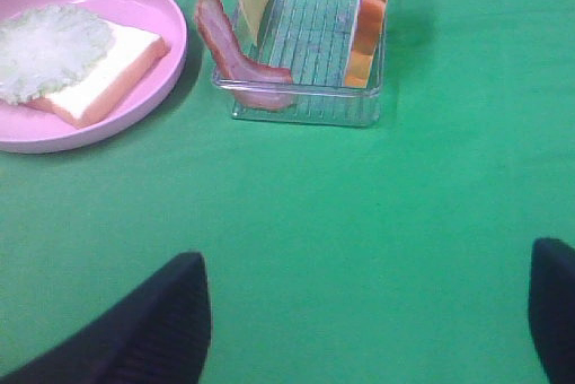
The bacon strip at (237, 67) — how far ahead of the fingertips along the approach axis?
Approximately 34.6 cm.
Is 17 cm more than the distance from the fingertips to the bread slice at (83, 102)? (yes/no)
No.
Give the lateral move that would center the gripper on the bacon strip at (237, 67).
Left 9.2 cm.
